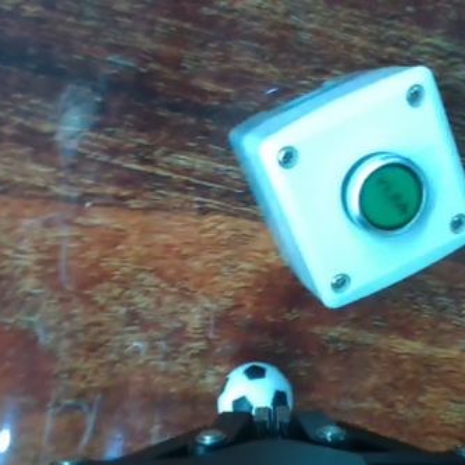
grip width for the green button at column 391, row 195: 0.9 inches
depth at the soccer ball at column 258, row 387: 11.3 inches
